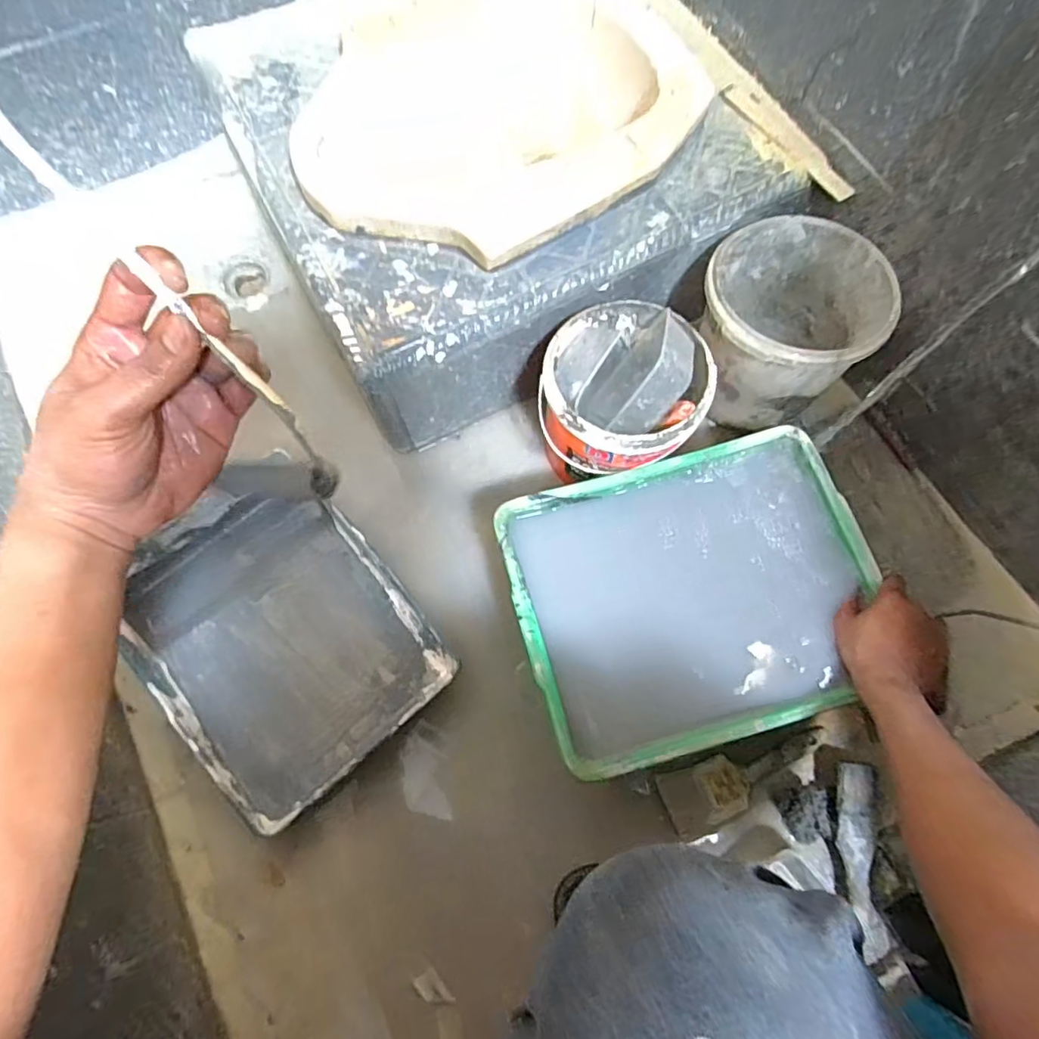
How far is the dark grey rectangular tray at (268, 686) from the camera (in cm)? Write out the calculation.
Edge pixels: (188, 518), (372, 753)
Actual size ≈ 36.1 cm
Size in pixels = √((372 - 188)² + (753 - 518)²) = 298 px
Focal length ≈ 590 px
Distance from the camera = focal length × actual size / size in pixels = 590 × 36.1 / 298 = 71.5 cm
